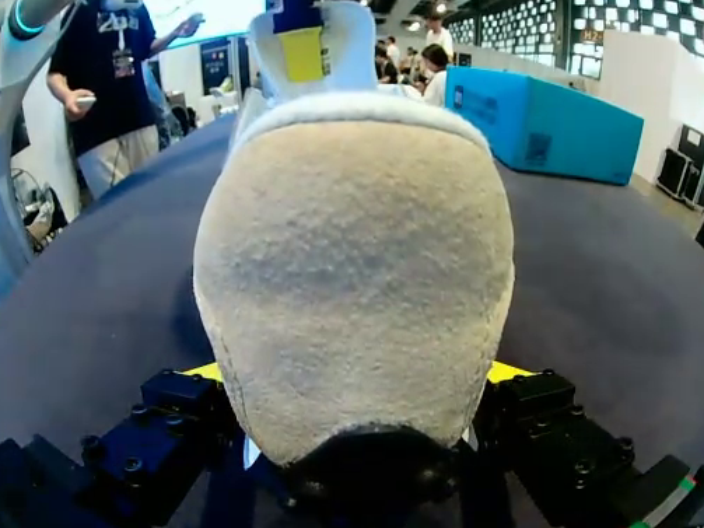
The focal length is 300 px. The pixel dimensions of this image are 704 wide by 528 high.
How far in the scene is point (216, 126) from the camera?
646 millimetres

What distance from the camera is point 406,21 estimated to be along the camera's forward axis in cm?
450.4

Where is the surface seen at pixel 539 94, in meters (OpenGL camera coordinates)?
(0.251, 0.225, -0.287)

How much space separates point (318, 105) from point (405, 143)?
2.0 cm

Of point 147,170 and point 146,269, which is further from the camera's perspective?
point 147,170

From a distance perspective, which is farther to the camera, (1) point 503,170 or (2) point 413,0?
(2) point 413,0

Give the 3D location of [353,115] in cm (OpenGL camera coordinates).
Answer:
(0.0, 2.9, -5.3)

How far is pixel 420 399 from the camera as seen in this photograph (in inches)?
2.22

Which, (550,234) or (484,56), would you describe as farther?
(484,56)

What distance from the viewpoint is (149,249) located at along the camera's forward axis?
0.718 ft

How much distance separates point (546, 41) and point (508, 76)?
6358 millimetres

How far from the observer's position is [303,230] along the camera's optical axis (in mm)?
53

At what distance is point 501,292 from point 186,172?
1.445ft

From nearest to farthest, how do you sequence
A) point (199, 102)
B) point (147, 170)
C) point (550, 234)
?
point (550, 234) < point (147, 170) < point (199, 102)

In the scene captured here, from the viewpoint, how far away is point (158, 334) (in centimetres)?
14.9

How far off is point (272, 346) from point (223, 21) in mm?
2015

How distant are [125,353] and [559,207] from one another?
0.418 meters

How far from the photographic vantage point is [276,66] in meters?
0.114

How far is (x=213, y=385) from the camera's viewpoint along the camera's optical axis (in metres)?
0.074

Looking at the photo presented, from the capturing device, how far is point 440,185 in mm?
52

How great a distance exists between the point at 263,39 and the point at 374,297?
0.130 meters

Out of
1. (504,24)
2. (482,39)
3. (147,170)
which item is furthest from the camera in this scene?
(482,39)

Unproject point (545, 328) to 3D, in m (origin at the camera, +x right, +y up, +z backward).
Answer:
(0.117, -0.041, -0.149)
